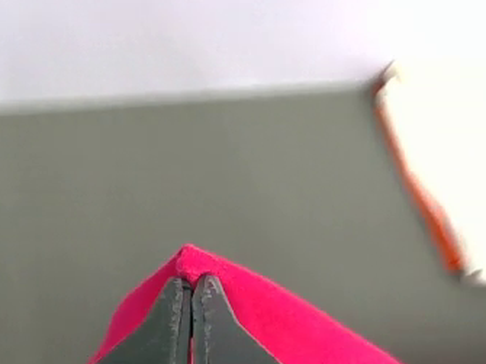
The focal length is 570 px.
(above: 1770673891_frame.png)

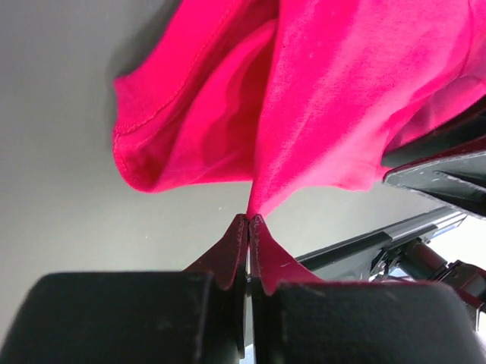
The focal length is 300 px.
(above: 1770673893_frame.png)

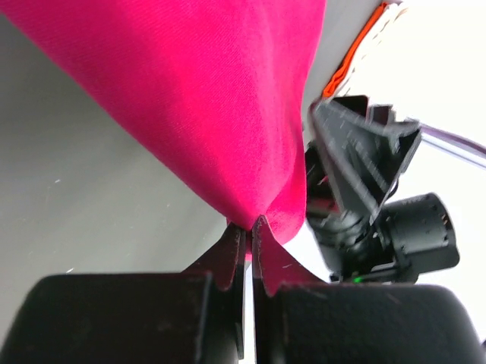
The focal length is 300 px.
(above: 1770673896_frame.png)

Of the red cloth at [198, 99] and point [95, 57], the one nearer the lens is point [95, 57].
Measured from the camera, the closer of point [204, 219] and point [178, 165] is point [178, 165].
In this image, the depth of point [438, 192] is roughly 663 mm.
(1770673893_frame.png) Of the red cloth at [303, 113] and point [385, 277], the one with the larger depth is point [385, 277].
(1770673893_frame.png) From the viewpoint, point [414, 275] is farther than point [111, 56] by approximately 390 mm.
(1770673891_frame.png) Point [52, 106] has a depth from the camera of 427 mm.
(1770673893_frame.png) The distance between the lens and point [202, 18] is 115 mm.
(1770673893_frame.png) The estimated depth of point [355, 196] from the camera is 305 mm.
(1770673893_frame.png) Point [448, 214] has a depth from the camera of 593 mm.
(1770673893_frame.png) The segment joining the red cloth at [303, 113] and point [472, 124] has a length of 153 mm.
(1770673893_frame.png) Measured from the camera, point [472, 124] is 221 mm away.
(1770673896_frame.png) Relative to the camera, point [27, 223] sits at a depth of 134 mm.
